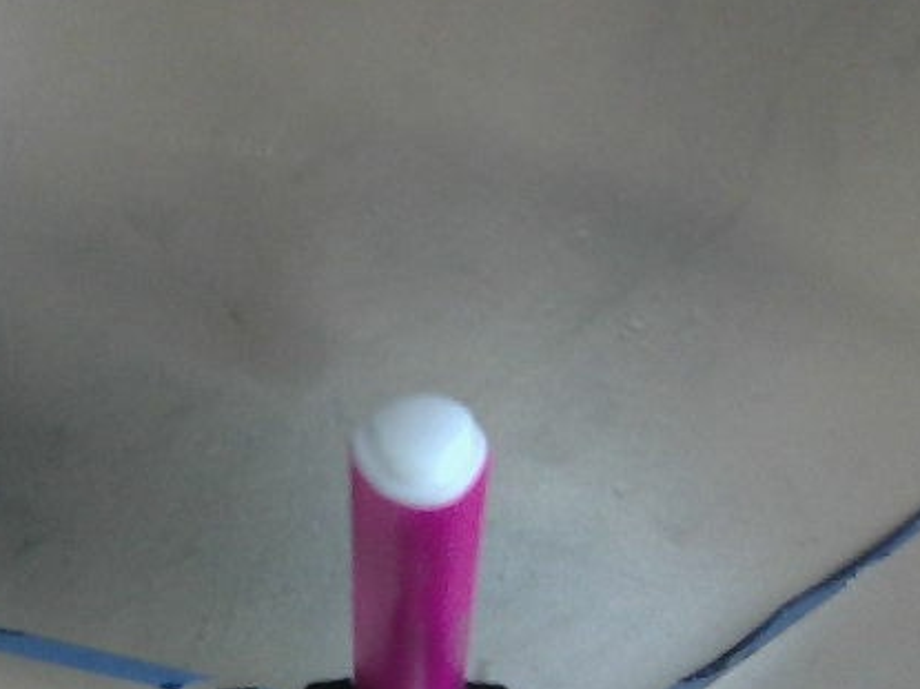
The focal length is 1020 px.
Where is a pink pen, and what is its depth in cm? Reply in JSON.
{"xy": [422, 455], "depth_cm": 10.6}
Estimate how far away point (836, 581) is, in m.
0.25
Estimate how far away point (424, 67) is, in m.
0.16
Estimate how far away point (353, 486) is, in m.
0.11
